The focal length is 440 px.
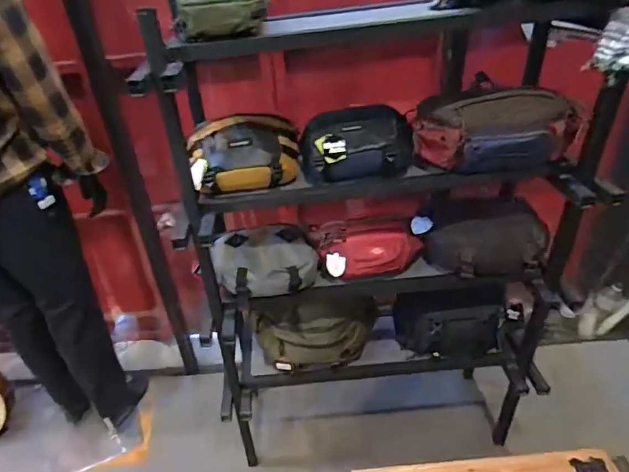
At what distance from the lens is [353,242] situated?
1128 mm

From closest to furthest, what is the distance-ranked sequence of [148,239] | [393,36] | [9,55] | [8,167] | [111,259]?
[9,55], [8,167], [148,239], [393,36], [111,259]

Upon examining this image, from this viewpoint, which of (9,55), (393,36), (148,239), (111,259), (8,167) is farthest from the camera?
(111,259)

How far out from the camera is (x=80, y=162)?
1.059 m

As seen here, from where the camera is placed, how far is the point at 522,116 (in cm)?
95.6

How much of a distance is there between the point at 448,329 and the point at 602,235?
104.9cm

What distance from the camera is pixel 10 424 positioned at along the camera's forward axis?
1.528m

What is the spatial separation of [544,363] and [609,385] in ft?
0.693

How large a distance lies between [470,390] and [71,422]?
4.715ft

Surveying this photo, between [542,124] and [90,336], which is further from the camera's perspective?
[90,336]

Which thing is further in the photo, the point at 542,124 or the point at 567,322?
the point at 567,322

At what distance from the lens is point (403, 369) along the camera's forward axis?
1432mm

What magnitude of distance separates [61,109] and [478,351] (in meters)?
1.243

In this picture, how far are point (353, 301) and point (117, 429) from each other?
3.230ft

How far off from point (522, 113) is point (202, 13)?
2.178ft

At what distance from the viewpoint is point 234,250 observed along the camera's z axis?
104.1 cm

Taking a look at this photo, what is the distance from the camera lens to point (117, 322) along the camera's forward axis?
188.5 centimetres

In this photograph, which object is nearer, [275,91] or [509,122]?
[509,122]

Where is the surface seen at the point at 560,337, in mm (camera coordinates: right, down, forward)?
(1026, 425, 1958)

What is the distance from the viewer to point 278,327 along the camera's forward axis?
1.230 metres

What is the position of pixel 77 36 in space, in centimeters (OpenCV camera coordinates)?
(-61.5, -51.8, 109.9)

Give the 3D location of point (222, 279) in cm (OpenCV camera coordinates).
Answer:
(-22.6, 10.6, 106.4)

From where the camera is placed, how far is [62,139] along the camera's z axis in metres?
0.989
